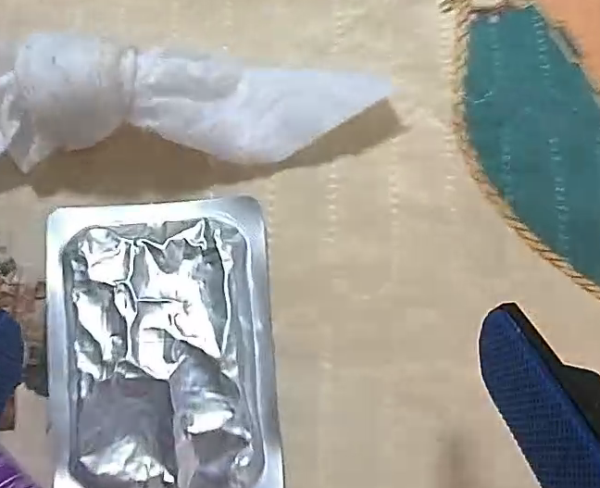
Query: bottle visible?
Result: no
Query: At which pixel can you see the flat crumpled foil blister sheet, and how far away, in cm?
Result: (165, 358), 15.8 cm
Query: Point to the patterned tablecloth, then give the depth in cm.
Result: (398, 201), 17.6 cm
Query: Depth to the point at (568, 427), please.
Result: 8.0 cm
